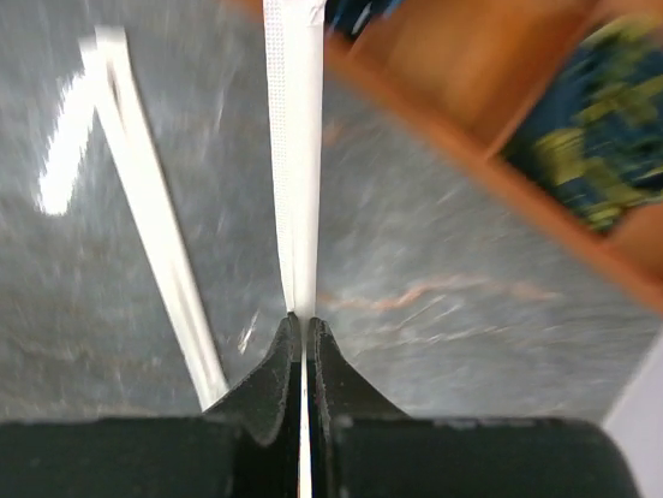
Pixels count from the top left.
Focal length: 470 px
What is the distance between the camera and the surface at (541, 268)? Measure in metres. 0.308 meters
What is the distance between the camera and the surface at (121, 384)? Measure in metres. 0.297 meters
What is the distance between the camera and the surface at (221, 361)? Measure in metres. 0.300 meters
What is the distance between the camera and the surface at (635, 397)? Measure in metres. 0.336 meters
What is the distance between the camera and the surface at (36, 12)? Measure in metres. 0.241 meters
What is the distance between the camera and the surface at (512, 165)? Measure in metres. 0.244 meters
